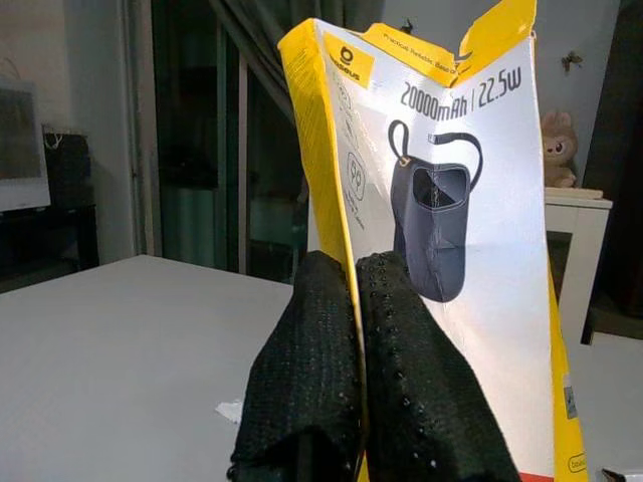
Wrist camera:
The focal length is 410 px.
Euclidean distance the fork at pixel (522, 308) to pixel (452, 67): Can't see any fork
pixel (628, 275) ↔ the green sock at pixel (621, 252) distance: Can't see any green sock
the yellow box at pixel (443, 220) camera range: 14.5 centimetres
